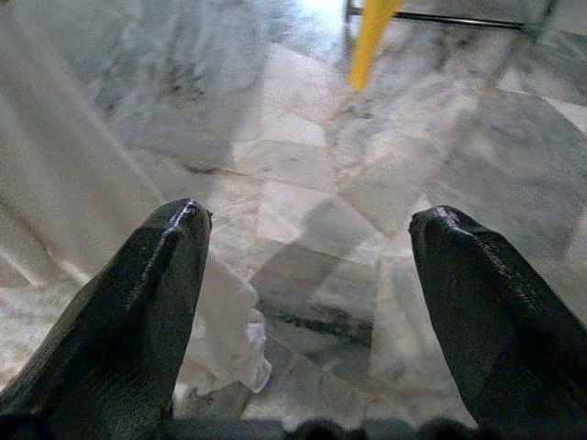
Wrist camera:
In this image, is the spot at column 176, row 249 over 100 mm away from the camera? Reply YES or NO. -> NO
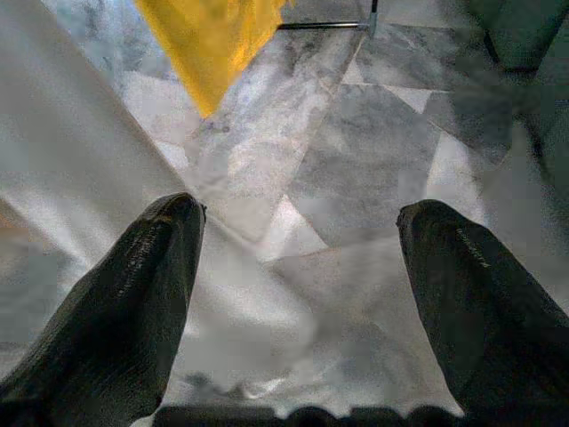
In this image, is the spot at column 357, row 397 over 1000 mm away from the camera? Reply YES or NO. -> NO
